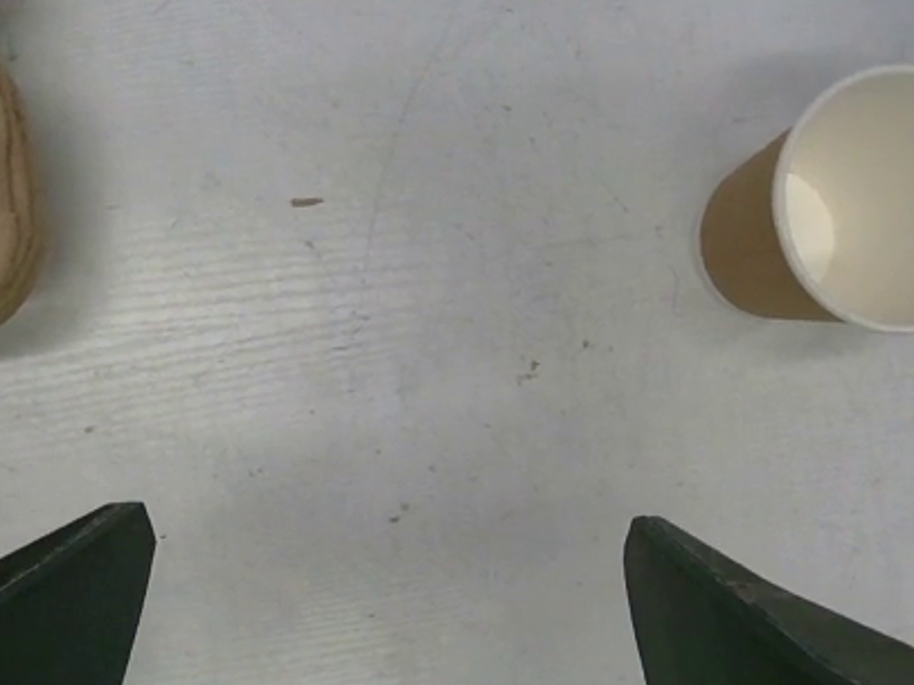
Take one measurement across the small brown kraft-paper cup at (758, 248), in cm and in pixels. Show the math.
True span ≈ 5.8 cm
Opposite edges: (737, 170), (777, 318)
Span in pixels = √((777 − 737)² + (318 − 170)²) = 153 px
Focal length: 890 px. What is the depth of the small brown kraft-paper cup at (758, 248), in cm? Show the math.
Distance from the camera = focal length × true span / span in pixels = 890 × 5.8 / 153 = 33.7 cm
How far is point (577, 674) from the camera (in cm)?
37.5
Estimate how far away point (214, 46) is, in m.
0.345
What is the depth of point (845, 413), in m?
0.385
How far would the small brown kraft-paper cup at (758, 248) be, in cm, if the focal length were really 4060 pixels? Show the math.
Distance from the camera = focal length × true span / span in pixels = 4060 × 5.8 / 153 = 153.9 cm
